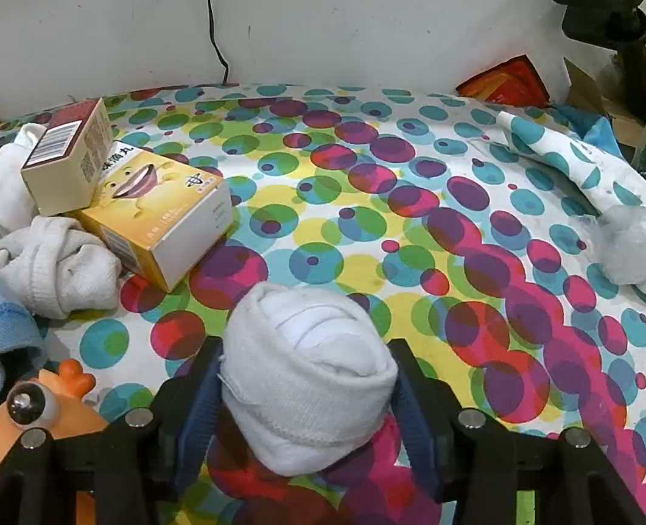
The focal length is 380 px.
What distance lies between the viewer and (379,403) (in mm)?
99

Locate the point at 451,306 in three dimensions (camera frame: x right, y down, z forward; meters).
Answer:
(0.056, 0.019, 0.157)

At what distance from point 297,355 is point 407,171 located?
16.1 centimetres

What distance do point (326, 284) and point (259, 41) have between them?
22.2cm

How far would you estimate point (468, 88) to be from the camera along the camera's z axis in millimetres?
293

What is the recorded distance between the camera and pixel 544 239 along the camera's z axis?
0.186 meters

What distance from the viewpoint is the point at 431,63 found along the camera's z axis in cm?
28.0

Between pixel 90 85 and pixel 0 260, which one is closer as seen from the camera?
pixel 0 260

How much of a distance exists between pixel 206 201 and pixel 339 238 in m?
0.066

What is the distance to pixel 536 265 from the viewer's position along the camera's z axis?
0.173 metres

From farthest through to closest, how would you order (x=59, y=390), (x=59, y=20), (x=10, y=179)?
(x=59, y=20) > (x=10, y=179) > (x=59, y=390)

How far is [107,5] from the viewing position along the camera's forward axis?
222mm

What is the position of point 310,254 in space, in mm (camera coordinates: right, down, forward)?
(-6, -4, 175)

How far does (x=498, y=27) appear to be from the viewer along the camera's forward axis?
249 millimetres

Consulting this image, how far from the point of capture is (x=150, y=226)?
0.142 meters

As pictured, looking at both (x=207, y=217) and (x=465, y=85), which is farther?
(x=465, y=85)

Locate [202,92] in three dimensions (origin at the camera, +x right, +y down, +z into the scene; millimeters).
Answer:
(-100, -142, 279)

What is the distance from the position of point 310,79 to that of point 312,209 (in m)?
0.163

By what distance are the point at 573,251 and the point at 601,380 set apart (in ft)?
0.264

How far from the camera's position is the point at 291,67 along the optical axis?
0.937 feet

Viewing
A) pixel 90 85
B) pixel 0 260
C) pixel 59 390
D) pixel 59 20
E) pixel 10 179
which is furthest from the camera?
pixel 90 85

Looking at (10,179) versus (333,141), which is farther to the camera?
(333,141)

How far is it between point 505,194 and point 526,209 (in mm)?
16
